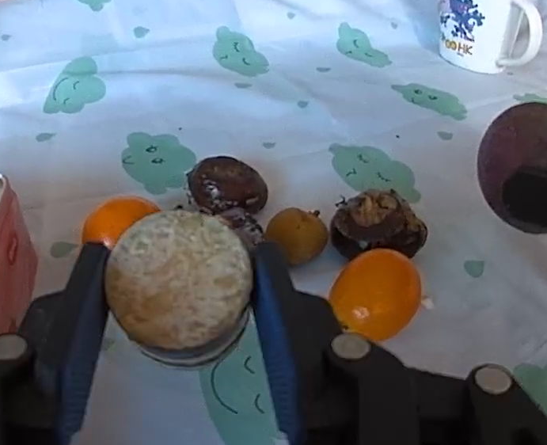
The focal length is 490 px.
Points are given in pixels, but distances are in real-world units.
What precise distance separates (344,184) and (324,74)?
0.510 feet

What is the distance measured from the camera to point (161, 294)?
4.17 inches

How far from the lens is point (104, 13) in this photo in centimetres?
37.0

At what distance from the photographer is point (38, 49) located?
1.128 ft

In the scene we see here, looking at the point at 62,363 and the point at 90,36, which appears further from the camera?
the point at 90,36

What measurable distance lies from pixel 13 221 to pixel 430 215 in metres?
0.207

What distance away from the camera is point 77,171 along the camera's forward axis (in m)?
0.268

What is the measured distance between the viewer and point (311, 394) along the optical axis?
0.258ft

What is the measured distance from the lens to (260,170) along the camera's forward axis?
280 mm

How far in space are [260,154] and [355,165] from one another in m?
0.058

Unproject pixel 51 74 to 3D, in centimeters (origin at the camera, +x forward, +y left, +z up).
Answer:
(34.1, 17.5, 11.5)

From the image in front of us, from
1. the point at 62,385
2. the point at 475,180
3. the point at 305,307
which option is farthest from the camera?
the point at 475,180

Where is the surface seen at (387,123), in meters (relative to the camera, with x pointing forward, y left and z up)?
(0.326, -0.080, 0.065)

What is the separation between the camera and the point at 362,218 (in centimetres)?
21.8

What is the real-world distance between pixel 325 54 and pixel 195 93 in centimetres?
14.4

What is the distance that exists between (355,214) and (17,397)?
0.174 metres

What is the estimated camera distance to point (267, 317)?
3.86 inches

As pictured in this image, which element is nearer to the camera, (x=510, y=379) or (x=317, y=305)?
(x=510, y=379)

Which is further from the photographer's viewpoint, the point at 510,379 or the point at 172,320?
the point at 172,320

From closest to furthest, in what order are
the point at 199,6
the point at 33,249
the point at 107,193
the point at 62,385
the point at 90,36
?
1. the point at 62,385
2. the point at 33,249
3. the point at 107,193
4. the point at 90,36
5. the point at 199,6

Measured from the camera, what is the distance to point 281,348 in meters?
0.088

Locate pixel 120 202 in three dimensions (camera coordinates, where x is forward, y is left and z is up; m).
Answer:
(0.204, 0.066, 0.008)

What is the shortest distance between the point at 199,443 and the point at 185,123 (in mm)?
219
